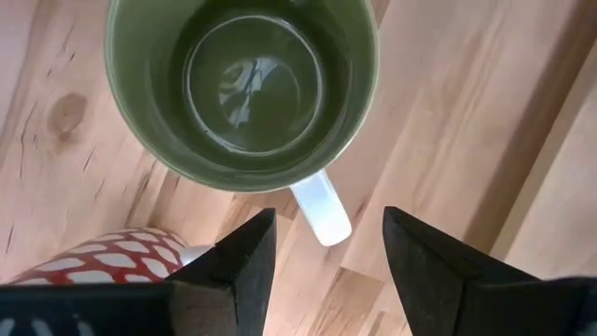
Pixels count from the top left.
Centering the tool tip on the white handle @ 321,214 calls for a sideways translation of 0.3 cm to the left.
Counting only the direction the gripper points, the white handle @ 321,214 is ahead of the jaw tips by 1.5 cm.
